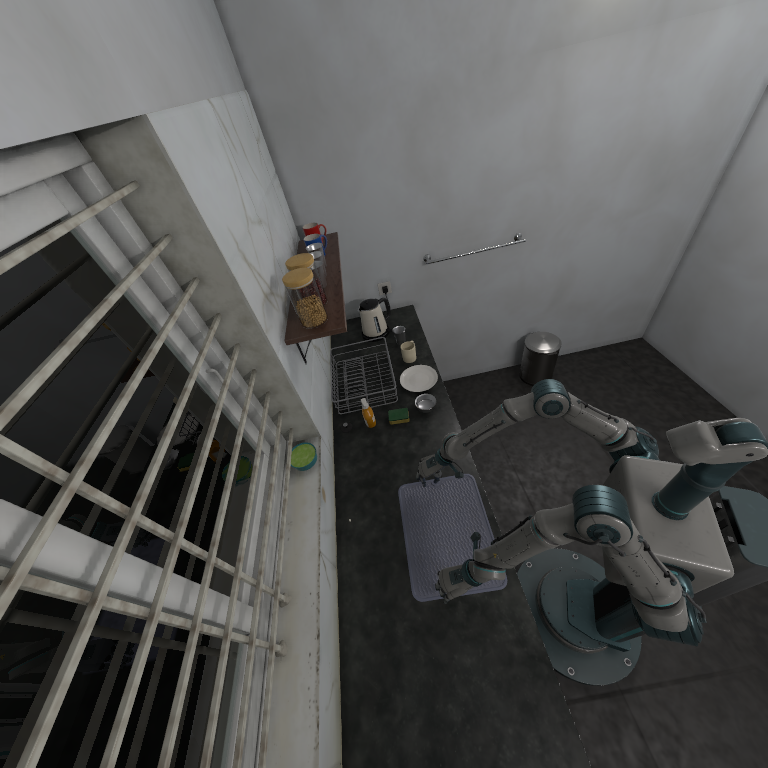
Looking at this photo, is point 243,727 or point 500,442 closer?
point 243,727

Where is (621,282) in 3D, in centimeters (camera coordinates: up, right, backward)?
(73.5, 172.0, -232.2)

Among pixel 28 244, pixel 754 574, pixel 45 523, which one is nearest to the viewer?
pixel 45 523

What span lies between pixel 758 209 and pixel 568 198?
0.994 metres

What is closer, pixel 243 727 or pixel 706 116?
pixel 243 727

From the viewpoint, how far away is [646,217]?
79.03 inches

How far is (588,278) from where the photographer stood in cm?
226.1

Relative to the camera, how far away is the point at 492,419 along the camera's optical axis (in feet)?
3.232

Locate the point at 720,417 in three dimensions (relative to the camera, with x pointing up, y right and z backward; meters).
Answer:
(-0.222, 2.233, -2.128)

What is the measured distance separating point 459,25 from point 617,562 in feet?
6.451

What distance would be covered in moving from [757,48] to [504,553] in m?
2.574

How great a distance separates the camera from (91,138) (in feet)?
1.985

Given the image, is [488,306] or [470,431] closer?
[470,431]

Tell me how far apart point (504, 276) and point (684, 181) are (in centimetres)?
109.8

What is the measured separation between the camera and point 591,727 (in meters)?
1.312

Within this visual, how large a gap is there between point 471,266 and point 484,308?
360 mm

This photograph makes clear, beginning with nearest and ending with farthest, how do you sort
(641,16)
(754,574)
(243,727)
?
1. (243,727)
2. (754,574)
3. (641,16)

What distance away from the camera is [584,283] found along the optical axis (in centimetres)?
228.5

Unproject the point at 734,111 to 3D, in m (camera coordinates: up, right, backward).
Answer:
(1.421, 1.828, -1.672)

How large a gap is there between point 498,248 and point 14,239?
6.870 feet

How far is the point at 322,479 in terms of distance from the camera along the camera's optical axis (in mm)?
1205

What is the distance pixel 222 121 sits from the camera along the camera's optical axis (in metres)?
0.986

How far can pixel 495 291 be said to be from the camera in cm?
223.2
